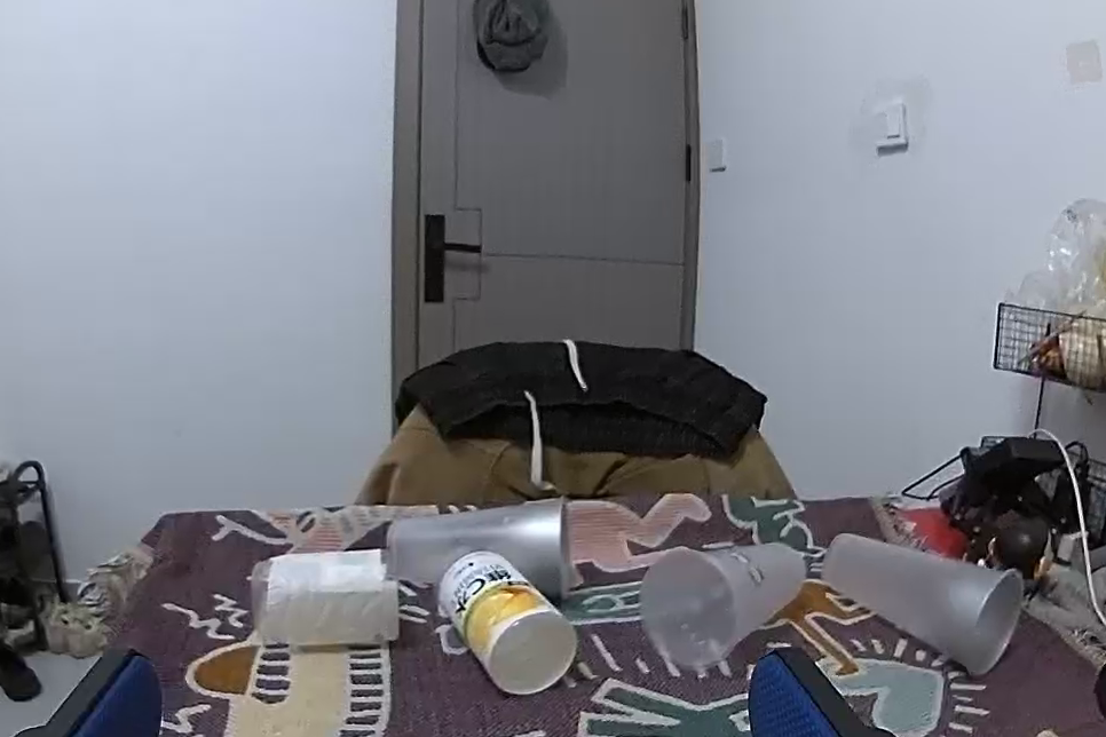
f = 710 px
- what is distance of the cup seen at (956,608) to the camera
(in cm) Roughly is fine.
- The range from the camera to the cup seen at (956,608) is 42 cm.
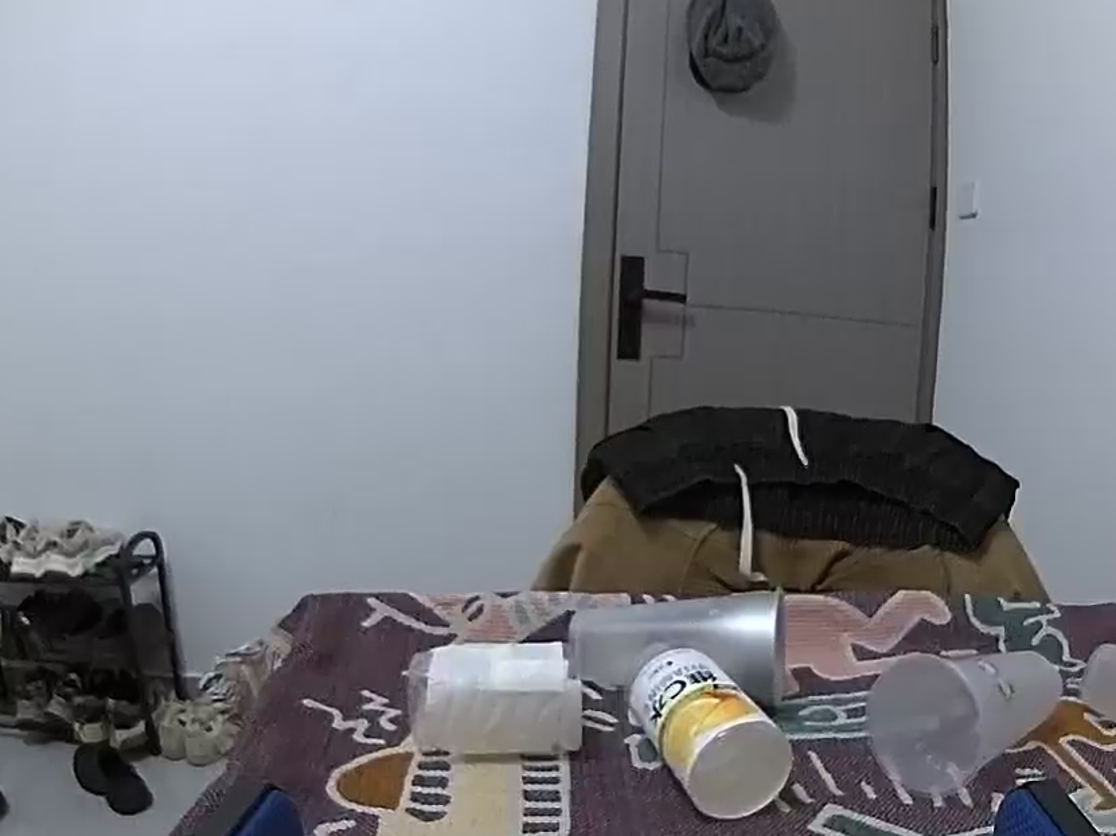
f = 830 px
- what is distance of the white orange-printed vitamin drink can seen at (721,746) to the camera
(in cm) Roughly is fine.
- The range from the camera to the white orange-printed vitamin drink can seen at (721,746) is 43 cm.
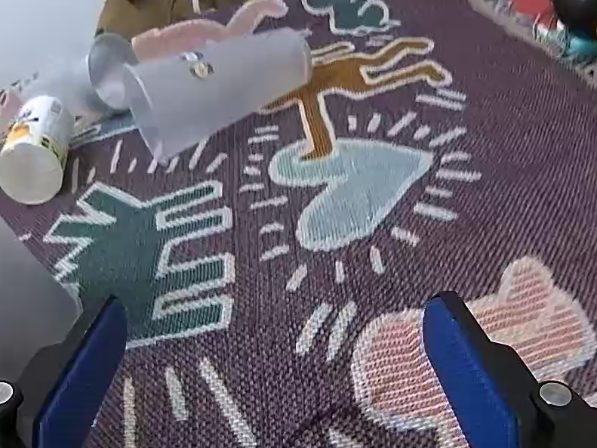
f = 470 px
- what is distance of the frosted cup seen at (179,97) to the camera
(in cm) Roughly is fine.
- The range from the camera to the frosted cup seen at (179,97) is 34 cm.
